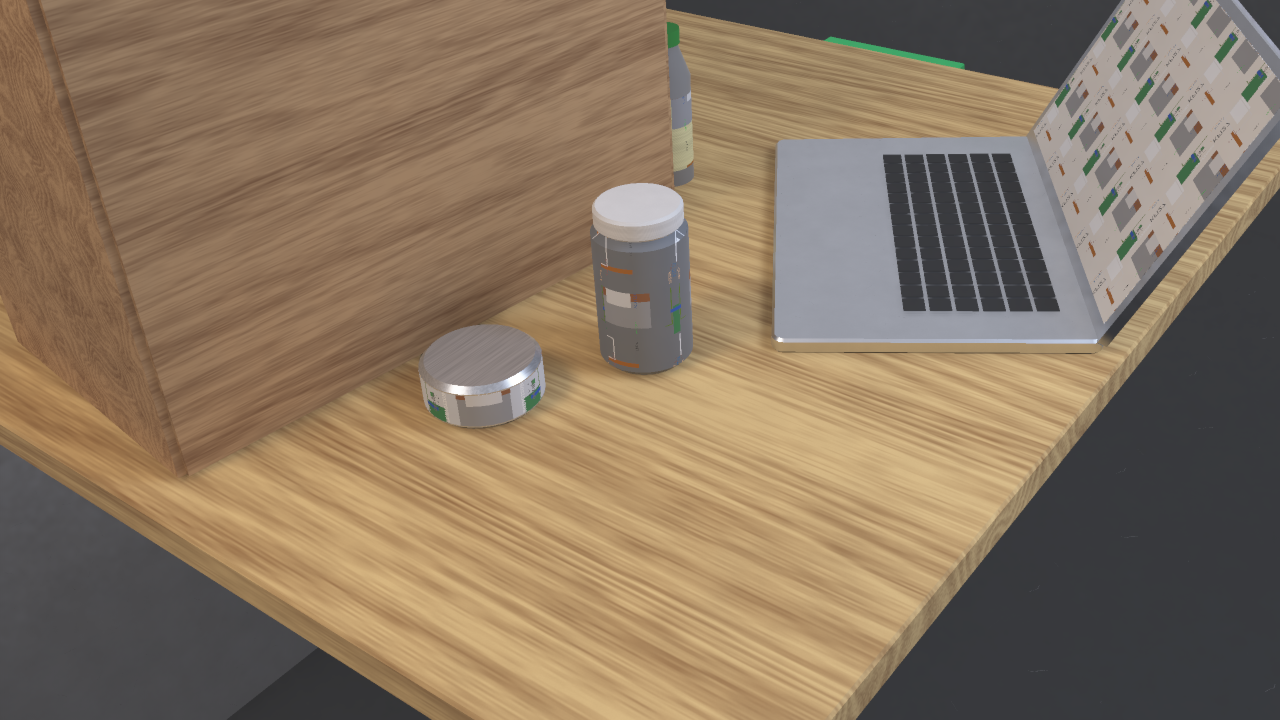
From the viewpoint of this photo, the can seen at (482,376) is 89.1 centimetres away.
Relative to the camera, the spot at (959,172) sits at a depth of 115.3 centimetres.
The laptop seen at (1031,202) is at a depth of 110.0 centimetres.
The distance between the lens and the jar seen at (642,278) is 89.3 centimetres.
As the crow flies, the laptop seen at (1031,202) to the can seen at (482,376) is 49.8 centimetres.
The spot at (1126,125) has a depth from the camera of 102.2 centimetres.
